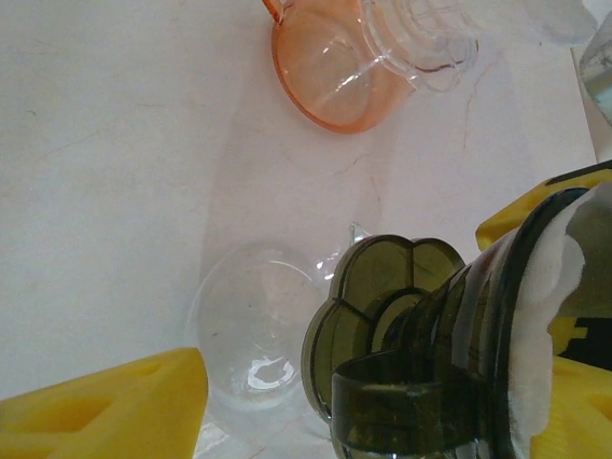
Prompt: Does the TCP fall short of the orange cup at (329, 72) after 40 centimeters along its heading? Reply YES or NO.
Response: NO

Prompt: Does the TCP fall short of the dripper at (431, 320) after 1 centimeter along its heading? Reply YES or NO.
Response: YES

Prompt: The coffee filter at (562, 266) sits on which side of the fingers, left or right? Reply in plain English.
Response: The coffee filter at (562, 266) lies to the gripper's right.

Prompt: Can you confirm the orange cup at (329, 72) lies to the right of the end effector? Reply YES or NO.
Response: NO

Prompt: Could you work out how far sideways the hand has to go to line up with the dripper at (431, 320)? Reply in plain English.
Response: Seen from the wrist camera, the dripper at (431, 320) is offset from the fingertips by 2.3 centimeters to the right.

